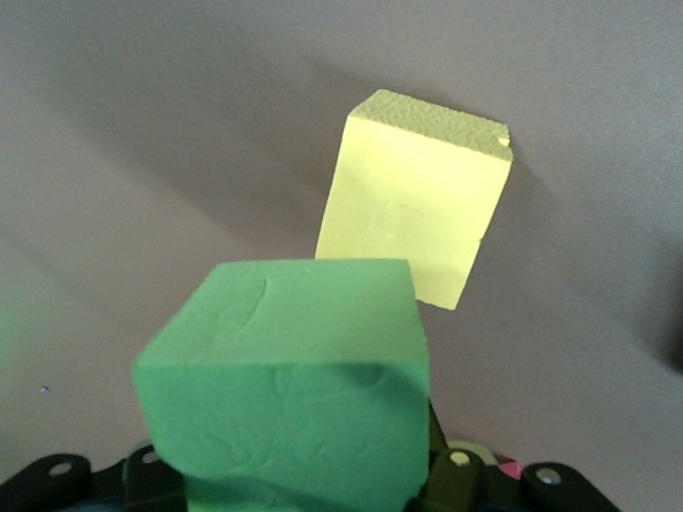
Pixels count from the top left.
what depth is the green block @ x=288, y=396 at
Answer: About 3.7 inches.
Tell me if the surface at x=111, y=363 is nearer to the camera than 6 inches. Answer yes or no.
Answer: No.
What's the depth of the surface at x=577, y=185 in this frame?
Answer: About 8.1 inches.
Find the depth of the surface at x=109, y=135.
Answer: About 10.3 inches.
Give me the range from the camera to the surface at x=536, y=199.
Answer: About 8.4 inches.
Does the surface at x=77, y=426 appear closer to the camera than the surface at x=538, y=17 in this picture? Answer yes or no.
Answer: No.
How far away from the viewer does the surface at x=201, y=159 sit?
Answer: About 9.9 inches.
